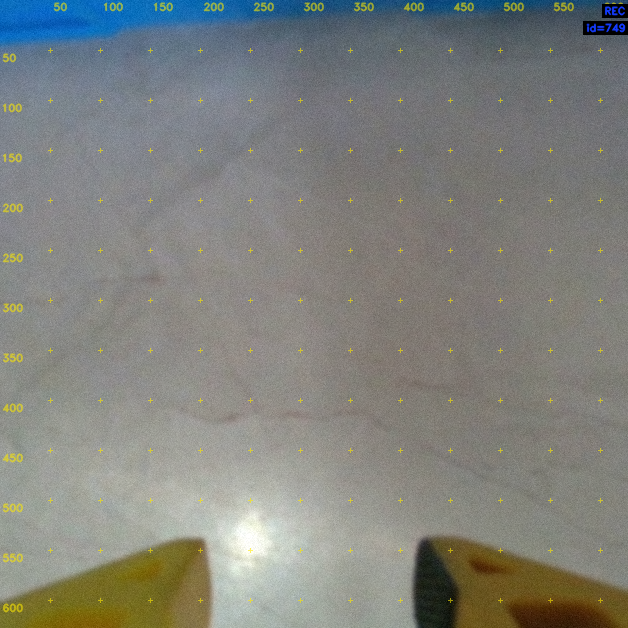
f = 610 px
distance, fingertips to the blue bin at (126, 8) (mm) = 147
